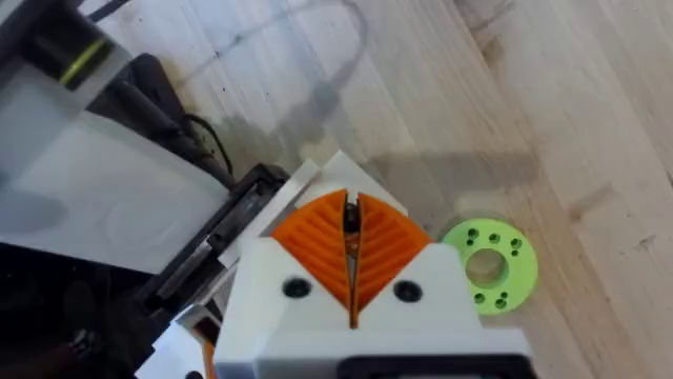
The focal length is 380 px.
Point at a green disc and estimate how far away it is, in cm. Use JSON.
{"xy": [482, 235], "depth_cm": 34.8}
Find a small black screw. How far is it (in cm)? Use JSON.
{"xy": [407, 290], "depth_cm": 13.1}
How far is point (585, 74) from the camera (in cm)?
34.0
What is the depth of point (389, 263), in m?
0.14
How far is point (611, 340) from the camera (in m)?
0.36
